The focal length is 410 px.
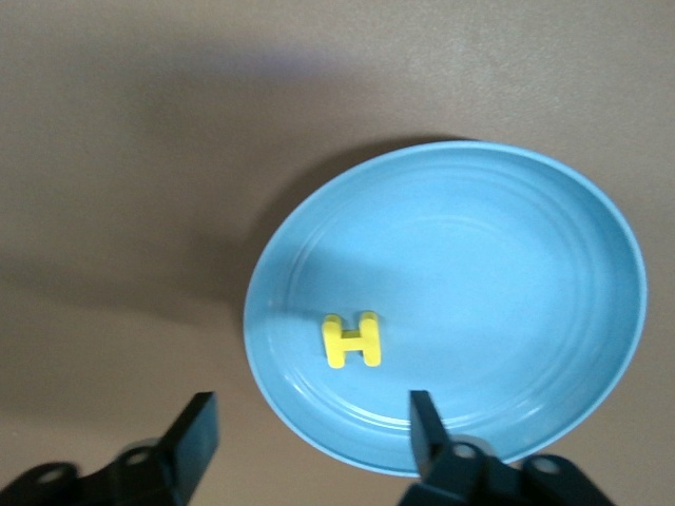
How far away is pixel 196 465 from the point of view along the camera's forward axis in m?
0.131

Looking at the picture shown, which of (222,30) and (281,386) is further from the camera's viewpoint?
(281,386)

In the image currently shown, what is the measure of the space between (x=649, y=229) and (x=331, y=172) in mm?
164

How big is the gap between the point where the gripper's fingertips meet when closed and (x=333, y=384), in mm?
76

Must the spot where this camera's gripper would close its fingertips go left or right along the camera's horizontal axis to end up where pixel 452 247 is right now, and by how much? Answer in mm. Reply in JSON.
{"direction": "right", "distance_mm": 67}

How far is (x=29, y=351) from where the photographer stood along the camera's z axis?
0.787ft

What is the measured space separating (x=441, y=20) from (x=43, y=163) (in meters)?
0.195

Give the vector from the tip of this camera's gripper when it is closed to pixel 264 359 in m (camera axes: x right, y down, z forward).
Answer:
(-0.029, -0.004, 0.051)

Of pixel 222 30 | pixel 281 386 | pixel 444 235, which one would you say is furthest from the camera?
pixel 281 386

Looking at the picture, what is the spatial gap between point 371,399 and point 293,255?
105 mm

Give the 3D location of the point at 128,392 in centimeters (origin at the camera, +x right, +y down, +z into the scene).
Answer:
(-13.2, 8.6, 25.2)

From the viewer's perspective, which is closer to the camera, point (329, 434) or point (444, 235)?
point (444, 235)

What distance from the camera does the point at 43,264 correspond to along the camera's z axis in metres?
0.217

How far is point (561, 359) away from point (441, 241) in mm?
102

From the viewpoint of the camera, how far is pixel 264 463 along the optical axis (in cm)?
27.6

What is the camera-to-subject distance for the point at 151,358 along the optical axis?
24.1cm

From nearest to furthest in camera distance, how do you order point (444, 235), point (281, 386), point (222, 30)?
point (222, 30)
point (444, 235)
point (281, 386)

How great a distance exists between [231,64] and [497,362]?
207 millimetres

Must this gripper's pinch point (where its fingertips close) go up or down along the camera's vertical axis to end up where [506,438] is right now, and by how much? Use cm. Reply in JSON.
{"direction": "down", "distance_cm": 4.9}

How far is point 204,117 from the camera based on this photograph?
7.33 inches

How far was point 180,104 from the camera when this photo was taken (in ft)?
0.603

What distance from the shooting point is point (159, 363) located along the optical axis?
0.243 meters

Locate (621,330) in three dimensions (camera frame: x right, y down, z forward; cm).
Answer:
(14.4, 3.9, 20.7)

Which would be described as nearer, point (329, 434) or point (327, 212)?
point (327, 212)

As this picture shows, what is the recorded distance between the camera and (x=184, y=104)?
0.603 feet

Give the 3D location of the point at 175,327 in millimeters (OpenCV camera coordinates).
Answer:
(-94, 41, 232)

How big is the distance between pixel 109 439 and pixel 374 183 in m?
0.244
